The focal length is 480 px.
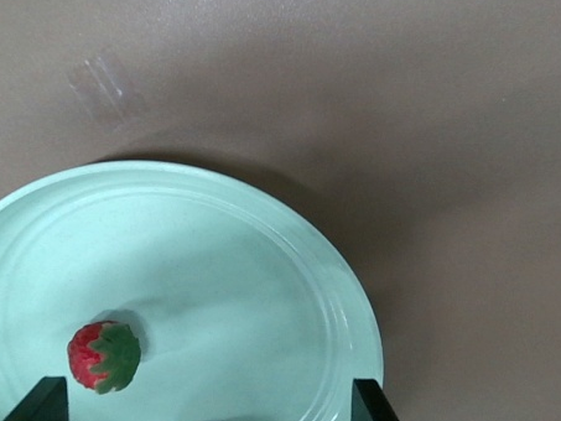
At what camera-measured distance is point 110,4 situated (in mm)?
176

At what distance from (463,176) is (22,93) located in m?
0.183

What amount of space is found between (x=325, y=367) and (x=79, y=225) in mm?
126

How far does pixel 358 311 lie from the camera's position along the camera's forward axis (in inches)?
7.84

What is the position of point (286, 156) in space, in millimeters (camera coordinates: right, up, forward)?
(2, 22, 198)

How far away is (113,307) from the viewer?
215 mm

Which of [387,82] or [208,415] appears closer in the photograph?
[387,82]

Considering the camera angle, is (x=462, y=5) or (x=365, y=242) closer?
(x=462, y=5)

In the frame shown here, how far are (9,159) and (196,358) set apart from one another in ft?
0.403

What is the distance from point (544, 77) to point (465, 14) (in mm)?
40

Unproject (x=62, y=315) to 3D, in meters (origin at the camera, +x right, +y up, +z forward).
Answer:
(-0.102, -0.049, 0.216)

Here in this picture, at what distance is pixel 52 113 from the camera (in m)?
0.189

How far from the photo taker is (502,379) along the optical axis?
23.9 cm

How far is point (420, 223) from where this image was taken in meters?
0.210

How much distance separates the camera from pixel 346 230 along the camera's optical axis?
0.690 ft

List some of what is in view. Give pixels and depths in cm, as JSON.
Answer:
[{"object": "plate", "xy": [214, 253], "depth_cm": 20.6}]

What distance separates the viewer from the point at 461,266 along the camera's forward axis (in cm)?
21.8

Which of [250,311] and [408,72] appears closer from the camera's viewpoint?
[408,72]
